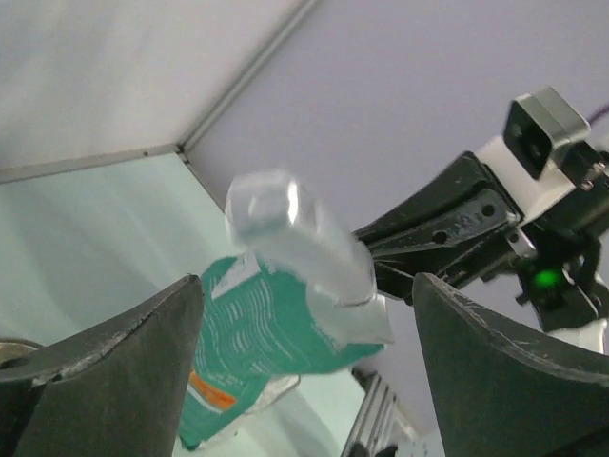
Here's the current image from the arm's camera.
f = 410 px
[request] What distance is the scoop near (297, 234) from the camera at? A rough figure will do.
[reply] 136 mm
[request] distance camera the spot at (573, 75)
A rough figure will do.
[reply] 679 mm
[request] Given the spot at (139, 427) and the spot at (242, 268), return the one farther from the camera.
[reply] the spot at (242, 268)
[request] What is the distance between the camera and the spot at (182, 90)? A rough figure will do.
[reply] 803 mm
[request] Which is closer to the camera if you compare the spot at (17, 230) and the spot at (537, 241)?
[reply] the spot at (537, 241)
